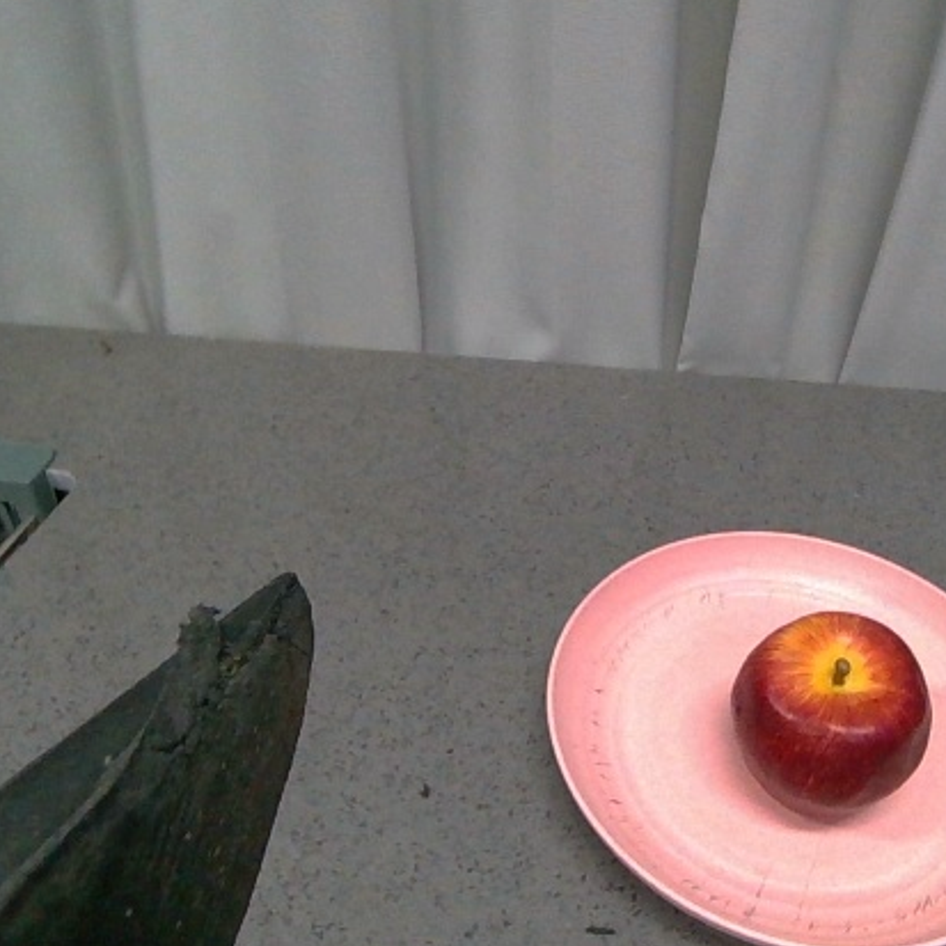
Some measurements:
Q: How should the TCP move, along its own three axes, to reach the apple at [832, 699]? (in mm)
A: 81 mm to the right, then 200 mm down, then 178 mm forward.
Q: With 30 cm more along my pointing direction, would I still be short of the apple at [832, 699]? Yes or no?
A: No.
